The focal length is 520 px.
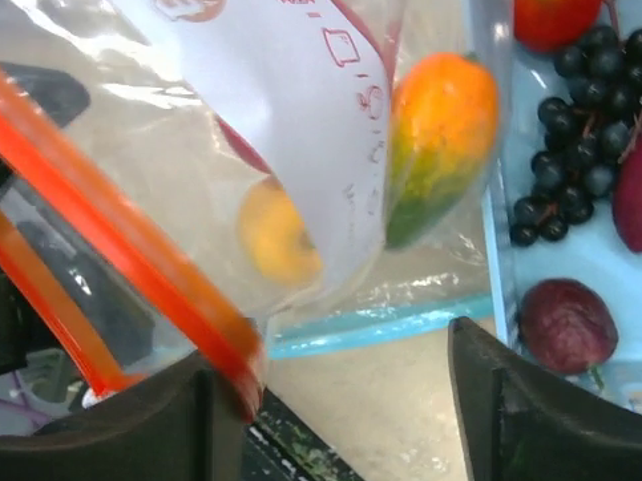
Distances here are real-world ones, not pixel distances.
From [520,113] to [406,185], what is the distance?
15.5 centimetres

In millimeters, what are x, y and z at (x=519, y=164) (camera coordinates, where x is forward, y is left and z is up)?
(351, -135, 52)

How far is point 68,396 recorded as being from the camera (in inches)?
19.84

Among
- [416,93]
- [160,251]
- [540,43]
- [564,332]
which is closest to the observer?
[160,251]

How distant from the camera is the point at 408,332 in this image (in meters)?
0.357

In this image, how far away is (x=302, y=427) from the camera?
424 millimetres

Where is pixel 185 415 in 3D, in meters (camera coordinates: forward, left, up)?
(0.087, 0.023, -0.029)

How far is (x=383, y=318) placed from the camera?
374mm

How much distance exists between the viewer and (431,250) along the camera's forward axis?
0.373m

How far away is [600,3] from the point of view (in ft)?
1.023

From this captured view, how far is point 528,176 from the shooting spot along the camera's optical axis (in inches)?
13.73

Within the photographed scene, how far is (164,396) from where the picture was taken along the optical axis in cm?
8.8

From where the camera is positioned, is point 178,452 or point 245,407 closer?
point 178,452

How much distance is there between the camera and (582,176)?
0.312 metres

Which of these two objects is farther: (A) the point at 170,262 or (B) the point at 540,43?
(B) the point at 540,43

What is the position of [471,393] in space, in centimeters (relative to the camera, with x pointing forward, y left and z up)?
(11.4, -3.4, -3.5)

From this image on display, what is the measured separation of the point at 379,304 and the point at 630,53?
22.5 centimetres

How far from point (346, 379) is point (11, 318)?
0.846 ft

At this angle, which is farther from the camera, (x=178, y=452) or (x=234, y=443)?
(x=234, y=443)

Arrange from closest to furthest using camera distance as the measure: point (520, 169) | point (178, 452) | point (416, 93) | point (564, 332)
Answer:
point (178, 452) < point (416, 93) < point (564, 332) < point (520, 169)

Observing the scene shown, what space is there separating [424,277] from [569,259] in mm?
99

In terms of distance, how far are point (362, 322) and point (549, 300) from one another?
0.435 feet

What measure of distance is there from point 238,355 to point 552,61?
31.7cm
